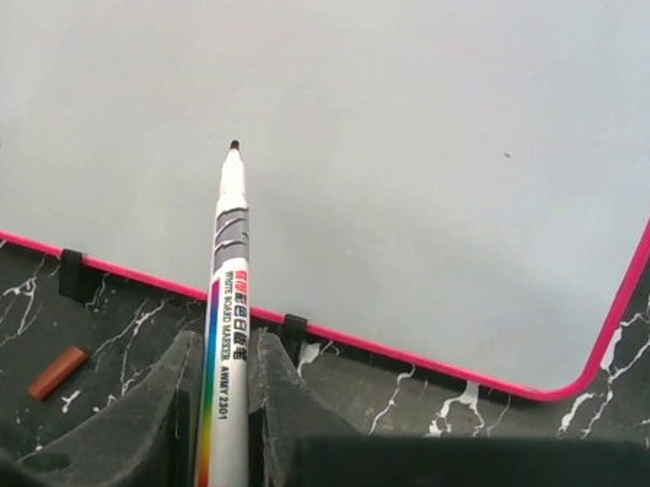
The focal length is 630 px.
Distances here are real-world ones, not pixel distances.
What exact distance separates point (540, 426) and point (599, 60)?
0.641 feet

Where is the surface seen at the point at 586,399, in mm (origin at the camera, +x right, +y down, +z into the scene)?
(143, 86, 358)

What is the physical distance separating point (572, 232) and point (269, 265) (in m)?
0.15

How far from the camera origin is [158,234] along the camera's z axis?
36.4 centimetres

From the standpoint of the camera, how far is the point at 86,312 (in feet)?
1.33

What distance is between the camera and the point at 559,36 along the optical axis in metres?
0.26

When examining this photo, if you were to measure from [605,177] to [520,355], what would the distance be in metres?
0.10

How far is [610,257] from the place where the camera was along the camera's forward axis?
0.29 m

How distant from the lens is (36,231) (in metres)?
0.39

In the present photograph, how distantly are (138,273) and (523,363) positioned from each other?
22.7 cm

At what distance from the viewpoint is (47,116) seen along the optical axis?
1.152 feet

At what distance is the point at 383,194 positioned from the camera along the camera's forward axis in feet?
1.03

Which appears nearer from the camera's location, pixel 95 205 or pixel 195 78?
pixel 195 78

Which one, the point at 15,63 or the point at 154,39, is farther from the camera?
the point at 15,63

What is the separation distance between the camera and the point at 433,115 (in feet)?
0.95

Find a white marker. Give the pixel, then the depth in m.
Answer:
(228, 280), 0.153 m

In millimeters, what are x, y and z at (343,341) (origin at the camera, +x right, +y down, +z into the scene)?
(9, 56, 359)

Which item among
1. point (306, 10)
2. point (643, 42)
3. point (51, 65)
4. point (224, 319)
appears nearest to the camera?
point (224, 319)
